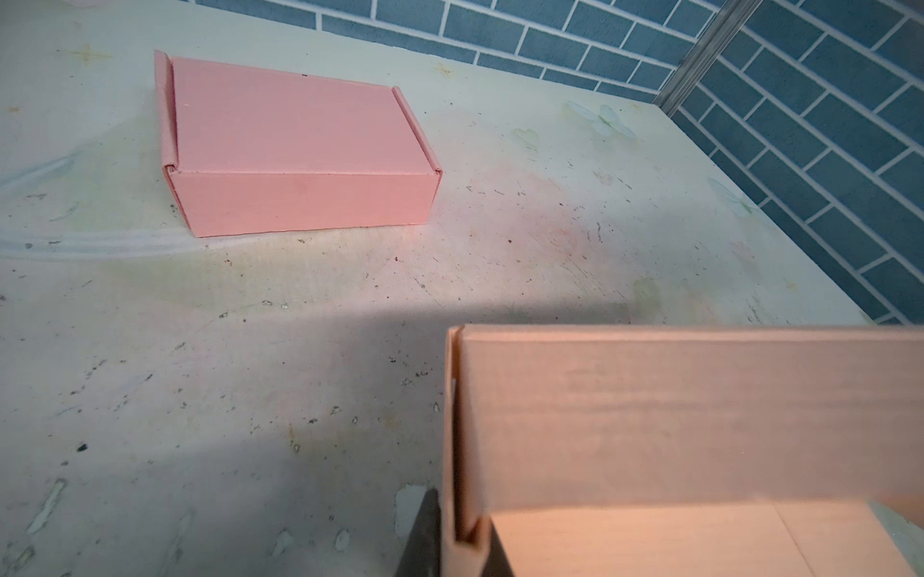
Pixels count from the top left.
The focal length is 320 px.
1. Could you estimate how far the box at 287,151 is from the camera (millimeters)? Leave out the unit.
188
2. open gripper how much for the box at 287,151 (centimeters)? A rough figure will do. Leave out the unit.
11
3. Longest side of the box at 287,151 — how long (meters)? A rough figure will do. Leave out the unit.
0.16
